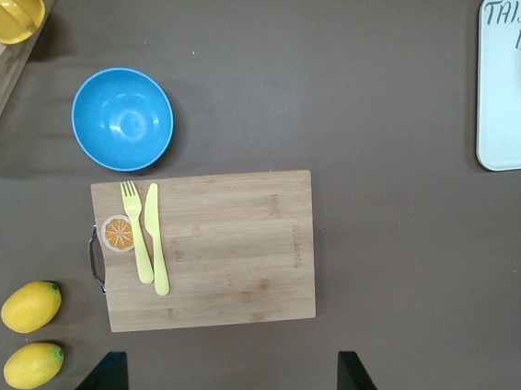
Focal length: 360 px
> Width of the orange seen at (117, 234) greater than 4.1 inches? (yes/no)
no
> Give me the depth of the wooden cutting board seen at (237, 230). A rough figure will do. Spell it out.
twenty-one inches
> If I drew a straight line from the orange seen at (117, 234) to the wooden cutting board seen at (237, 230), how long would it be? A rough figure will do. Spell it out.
seven inches
